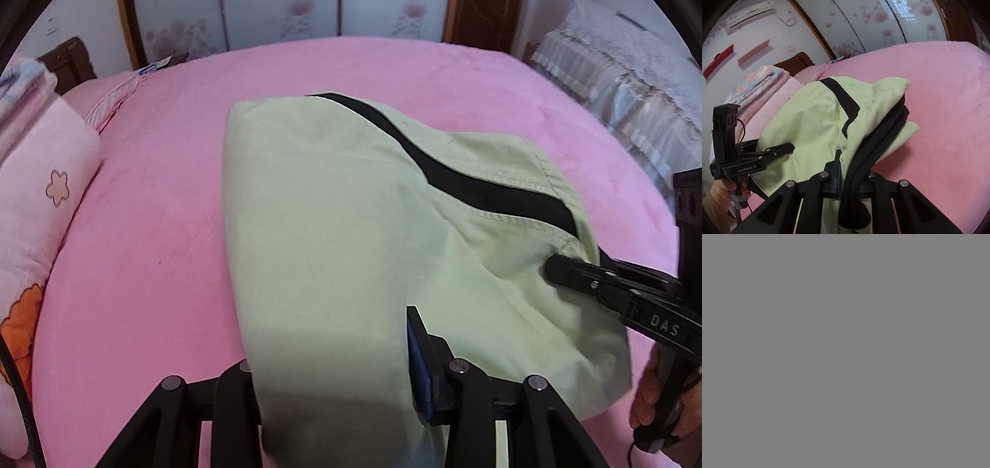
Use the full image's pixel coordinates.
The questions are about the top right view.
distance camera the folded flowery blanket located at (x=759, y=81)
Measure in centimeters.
48.0cm
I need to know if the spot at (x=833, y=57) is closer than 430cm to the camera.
yes
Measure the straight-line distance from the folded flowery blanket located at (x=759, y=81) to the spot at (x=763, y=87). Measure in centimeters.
6.2cm
